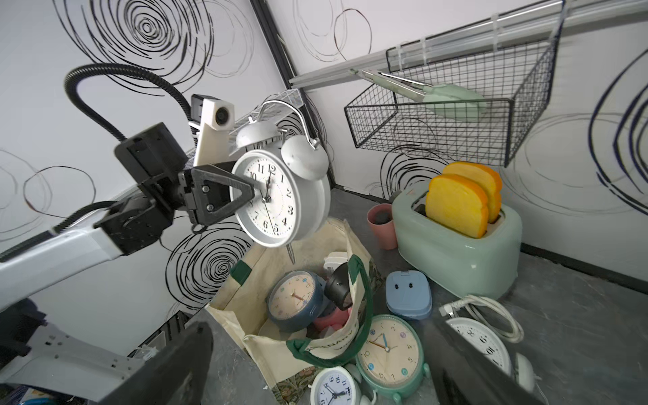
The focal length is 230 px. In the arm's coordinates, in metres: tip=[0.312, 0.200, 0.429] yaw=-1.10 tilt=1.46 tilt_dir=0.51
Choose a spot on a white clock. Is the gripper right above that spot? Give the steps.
White clock: pixel (277, 210)
Where the gripper would land: below the picture
Gap right in the picture ~ -0.061 m
Gap up in the picture ~ 0.153 m
Picture right, in the arm's axes = (cos(yaw), sin(yaw)) = (cos(-1.10), sin(-1.10)) = (0.454, -0.891)
Picture up, in the arm's axes = (-sin(yaw), cos(yaw)) = (0.891, 0.454)
Move = gap right * picture right + gap up * picture up = -0.061 * (0.454, -0.891) + 0.153 * (0.891, 0.454) = (0.109, 0.124) m
Target = tip + move = (0.312, 0.200) + (0.109, 0.124) = (0.421, 0.324) m
Length of the move = sqrt(0.109**2 + 0.124**2) = 0.165 m
Lined up (within 0.02 m)? 0.165 >= 0.02, so no
